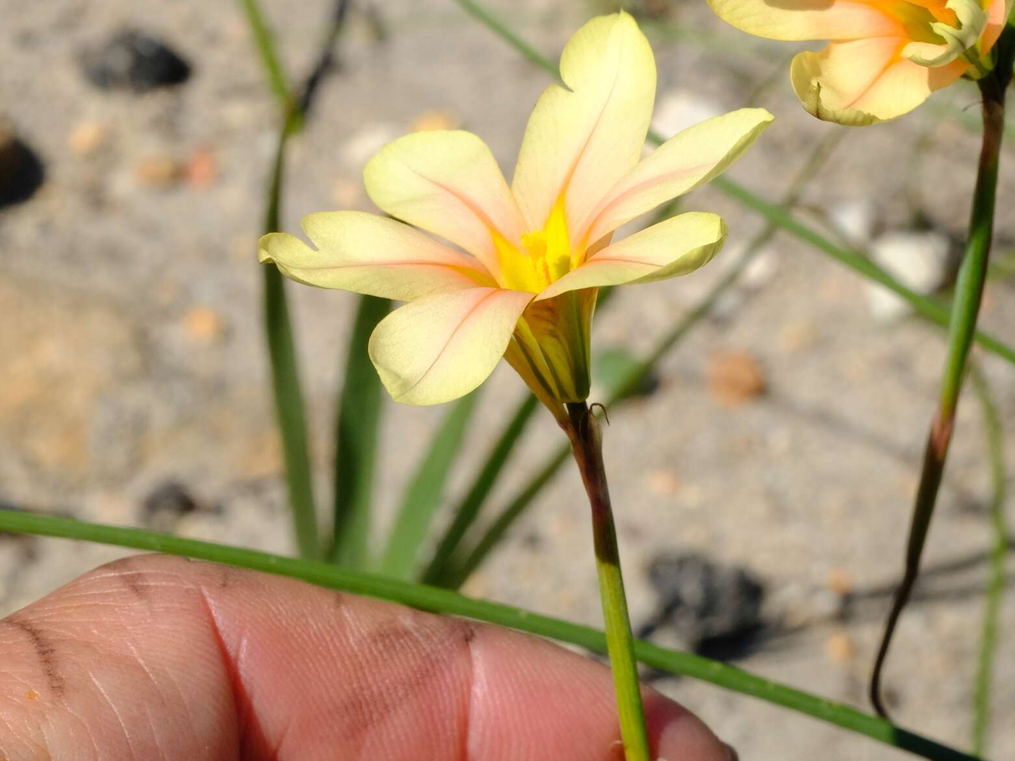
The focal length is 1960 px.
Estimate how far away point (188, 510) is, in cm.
32.6
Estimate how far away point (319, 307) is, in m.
0.355
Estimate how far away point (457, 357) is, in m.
0.159
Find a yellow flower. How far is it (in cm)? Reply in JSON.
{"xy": [523, 229], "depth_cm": 18.3}
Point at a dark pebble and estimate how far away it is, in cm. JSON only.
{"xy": [707, 603], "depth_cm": 31.3}
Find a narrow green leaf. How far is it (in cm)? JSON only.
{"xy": [289, 382], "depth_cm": 26.5}
